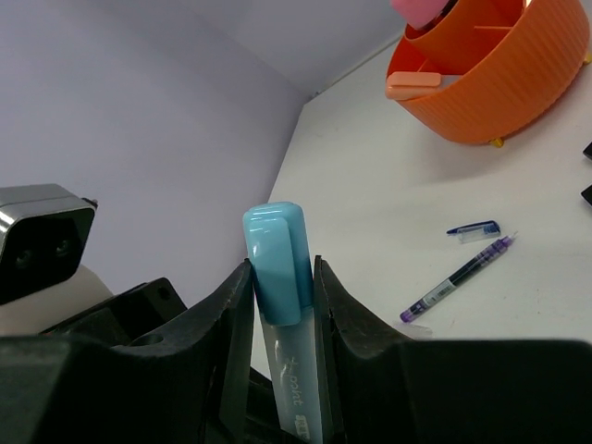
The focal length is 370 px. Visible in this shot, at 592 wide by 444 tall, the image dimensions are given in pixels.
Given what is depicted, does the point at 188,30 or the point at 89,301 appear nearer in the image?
the point at 89,301

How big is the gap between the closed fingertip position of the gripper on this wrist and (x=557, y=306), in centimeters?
19.9

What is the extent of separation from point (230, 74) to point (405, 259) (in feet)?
1.925

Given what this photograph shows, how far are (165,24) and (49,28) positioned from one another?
0.196 metres

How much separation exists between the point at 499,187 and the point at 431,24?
146 millimetres

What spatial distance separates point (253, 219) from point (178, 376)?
85 millimetres

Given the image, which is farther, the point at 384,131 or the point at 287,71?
the point at 287,71

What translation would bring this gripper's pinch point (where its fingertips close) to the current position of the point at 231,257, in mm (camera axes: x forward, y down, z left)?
(580, 46, 126)

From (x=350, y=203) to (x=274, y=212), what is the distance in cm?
37.2

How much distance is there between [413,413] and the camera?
0.099ft

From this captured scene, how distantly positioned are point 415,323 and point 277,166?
1.781 ft

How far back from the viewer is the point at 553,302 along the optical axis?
0.786 ft

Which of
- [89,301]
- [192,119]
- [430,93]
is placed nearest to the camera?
[89,301]

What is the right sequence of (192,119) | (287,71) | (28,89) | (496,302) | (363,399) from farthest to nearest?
(287,71) → (192,119) → (28,89) → (496,302) → (363,399)

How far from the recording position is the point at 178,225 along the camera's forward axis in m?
0.682

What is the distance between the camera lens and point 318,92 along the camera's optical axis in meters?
0.826

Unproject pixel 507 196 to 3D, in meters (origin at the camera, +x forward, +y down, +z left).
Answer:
(0.302, -0.023, -0.174)

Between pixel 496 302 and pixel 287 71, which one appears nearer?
pixel 496 302

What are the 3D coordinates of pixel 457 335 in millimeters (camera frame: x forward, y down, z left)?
(286, 87, -126)

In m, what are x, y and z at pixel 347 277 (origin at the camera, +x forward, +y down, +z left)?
(0.433, 0.063, -0.058)

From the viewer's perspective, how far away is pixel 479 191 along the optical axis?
32.6 cm

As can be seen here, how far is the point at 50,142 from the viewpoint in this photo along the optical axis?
0.591 meters

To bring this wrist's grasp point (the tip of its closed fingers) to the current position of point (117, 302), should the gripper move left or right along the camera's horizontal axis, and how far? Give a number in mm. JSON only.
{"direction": "left", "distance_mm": 79}

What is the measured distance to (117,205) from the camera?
2.076 feet

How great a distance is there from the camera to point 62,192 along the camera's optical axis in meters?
0.168

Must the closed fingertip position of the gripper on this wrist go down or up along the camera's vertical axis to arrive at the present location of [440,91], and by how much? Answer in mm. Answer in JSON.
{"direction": "up", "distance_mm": 124}

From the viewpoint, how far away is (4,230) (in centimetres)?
13.4
